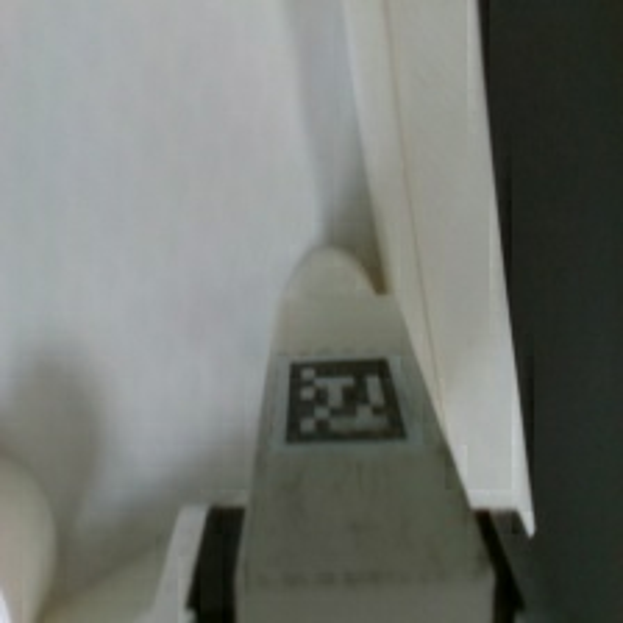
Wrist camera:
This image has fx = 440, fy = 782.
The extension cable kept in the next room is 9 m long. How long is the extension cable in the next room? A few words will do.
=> 9 m
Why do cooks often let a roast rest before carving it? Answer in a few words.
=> So it keeps its juices
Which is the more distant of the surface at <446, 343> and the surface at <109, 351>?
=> the surface at <109, 351>
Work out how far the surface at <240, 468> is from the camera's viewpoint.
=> 146 mm
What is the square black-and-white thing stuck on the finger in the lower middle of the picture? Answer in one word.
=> Marker
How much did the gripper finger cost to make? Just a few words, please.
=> Can't tell from the photo
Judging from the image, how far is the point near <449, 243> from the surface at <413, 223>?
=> 10 mm
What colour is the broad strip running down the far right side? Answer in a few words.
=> Dark grey, almost black
